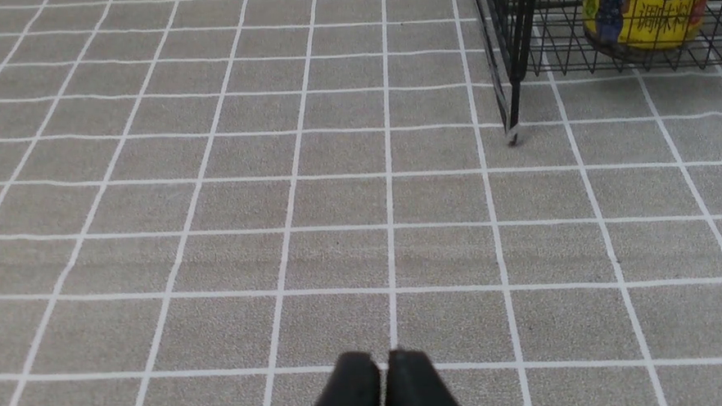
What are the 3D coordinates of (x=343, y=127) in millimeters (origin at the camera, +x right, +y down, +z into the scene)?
(-10, -42, 406)

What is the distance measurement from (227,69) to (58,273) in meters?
0.179

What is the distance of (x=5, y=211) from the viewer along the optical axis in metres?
0.364

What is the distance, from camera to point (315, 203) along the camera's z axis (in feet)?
1.180

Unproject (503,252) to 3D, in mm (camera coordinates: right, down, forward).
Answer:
(63, 22, 328)

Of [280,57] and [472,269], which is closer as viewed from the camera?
[472,269]

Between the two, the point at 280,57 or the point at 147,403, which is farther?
the point at 280,57

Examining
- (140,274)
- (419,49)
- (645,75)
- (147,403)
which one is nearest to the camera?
(147,403)

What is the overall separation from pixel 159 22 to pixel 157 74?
68 millimetres

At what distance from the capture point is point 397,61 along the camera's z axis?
0.456 meters

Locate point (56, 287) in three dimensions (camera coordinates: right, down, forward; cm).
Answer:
(-13.3, 3.7, 32.4)

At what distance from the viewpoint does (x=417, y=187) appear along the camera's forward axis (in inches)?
14.38

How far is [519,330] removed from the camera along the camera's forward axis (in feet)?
0.967

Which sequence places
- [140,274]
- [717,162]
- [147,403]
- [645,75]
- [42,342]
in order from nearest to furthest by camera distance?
[147,403]
[42,342]
[140,274]
[717,162]
[645,75]

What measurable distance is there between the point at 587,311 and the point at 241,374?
14.1 cm

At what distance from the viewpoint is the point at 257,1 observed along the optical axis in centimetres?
52.3

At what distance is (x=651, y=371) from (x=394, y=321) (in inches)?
3.92

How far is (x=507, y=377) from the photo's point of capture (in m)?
0.278

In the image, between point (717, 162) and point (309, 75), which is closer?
point (717, 162)

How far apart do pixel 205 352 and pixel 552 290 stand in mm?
145

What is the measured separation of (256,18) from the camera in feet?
1.657

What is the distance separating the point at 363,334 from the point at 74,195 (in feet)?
0.565

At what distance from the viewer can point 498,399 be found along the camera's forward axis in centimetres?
27.0
